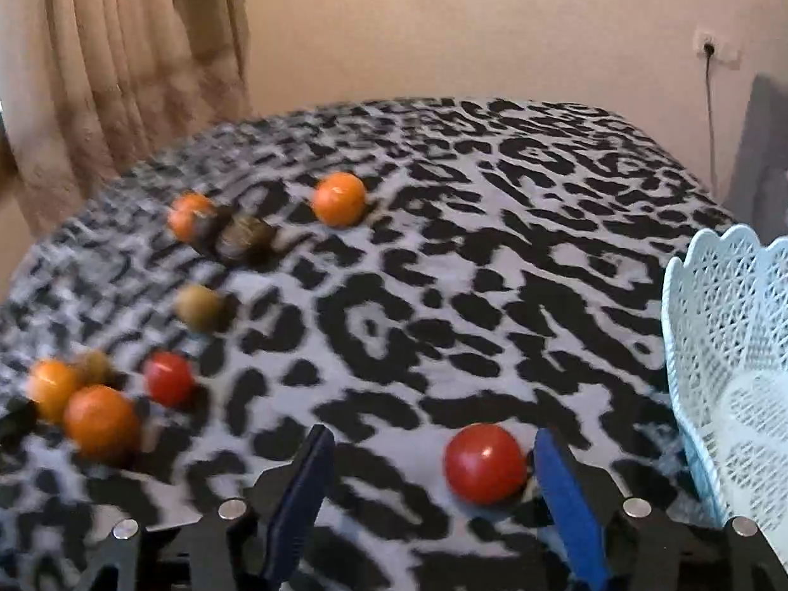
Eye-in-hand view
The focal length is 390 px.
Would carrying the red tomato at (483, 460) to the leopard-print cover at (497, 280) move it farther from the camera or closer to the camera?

farther

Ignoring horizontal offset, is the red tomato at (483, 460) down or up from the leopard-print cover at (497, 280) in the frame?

down

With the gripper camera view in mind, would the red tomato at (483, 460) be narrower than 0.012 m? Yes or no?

no

